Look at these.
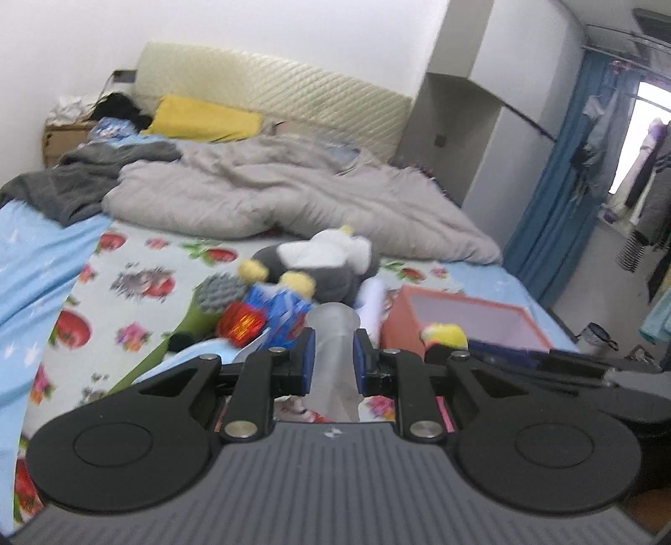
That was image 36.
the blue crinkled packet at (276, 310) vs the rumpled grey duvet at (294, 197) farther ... rumpled grey duvet
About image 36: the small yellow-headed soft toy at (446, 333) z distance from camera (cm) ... 19.3
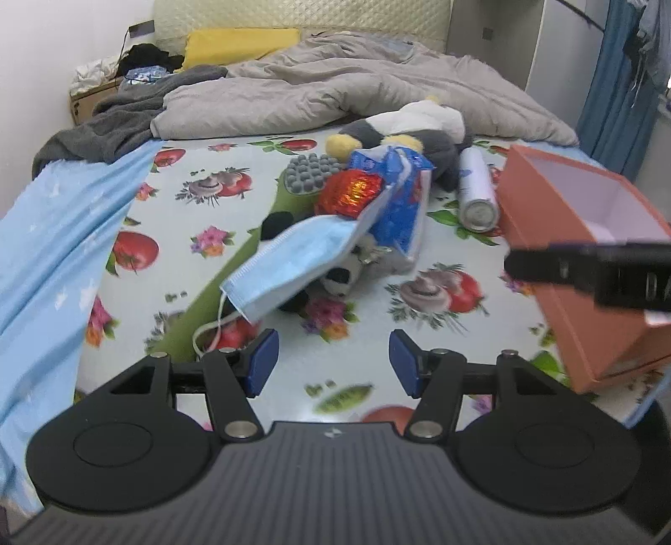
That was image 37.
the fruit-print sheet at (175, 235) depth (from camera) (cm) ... 37.8
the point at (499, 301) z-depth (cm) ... 33.2
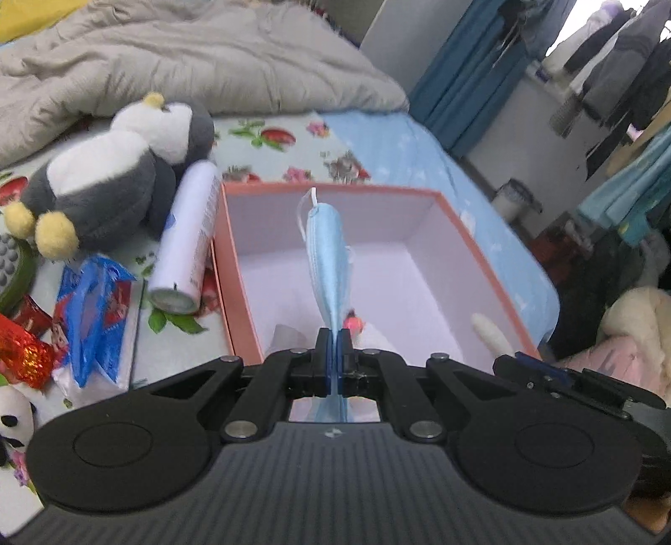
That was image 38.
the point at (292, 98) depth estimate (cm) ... 58.9
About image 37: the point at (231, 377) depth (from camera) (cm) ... 8.1
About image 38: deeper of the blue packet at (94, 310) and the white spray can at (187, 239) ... white spray can
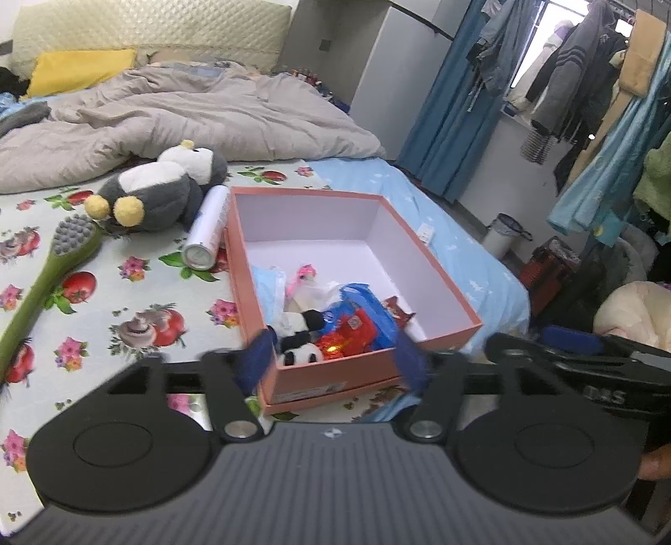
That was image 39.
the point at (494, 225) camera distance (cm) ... 205.2
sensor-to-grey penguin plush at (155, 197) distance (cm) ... 44.4
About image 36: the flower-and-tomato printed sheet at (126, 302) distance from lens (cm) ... 44.4
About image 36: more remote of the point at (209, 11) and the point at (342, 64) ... point at (342, 64)
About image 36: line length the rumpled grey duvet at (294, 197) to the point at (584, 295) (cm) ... 236.4
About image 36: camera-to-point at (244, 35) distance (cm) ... 150.8
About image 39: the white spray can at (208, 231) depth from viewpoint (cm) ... 49.5
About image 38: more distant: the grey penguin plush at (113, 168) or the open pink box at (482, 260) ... open pink box
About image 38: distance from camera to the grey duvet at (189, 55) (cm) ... 45.7
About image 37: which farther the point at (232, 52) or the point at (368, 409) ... point at (232, 52)
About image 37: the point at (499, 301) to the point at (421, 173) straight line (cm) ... 18.3
